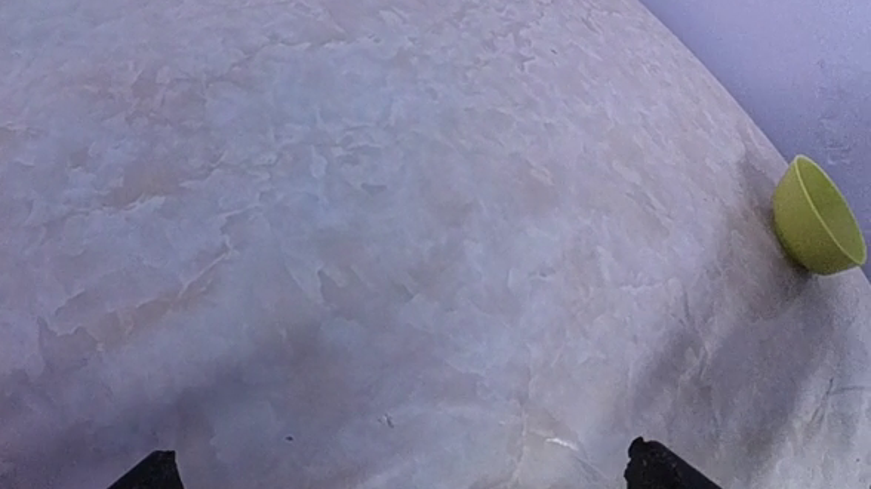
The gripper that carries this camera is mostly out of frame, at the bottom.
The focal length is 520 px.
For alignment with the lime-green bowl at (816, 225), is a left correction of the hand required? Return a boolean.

False

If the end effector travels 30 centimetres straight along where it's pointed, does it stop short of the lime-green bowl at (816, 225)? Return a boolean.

False

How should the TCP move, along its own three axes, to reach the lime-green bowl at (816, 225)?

Right by 32.6 centimetres, down by 5.5 centimetres, forward by 22.1 centimetres

